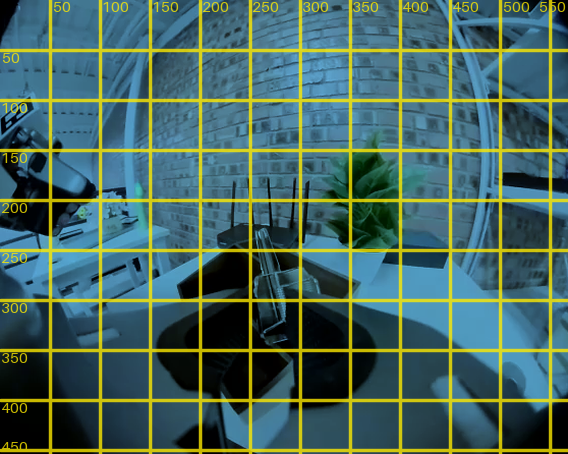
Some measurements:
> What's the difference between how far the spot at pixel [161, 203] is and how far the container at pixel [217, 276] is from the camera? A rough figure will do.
76 cm farther.
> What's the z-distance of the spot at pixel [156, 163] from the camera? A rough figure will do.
Estimated at 92 cm.
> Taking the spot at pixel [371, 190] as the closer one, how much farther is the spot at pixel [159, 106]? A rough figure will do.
It's 54 cm farther away.
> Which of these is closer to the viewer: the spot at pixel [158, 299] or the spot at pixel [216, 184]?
It looks like the spot at pixel [158, 299] is nearer.
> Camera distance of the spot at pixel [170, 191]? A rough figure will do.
Close to 92 cm.
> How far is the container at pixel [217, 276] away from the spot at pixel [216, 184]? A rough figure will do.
Roughly 64 cm in a straight line.
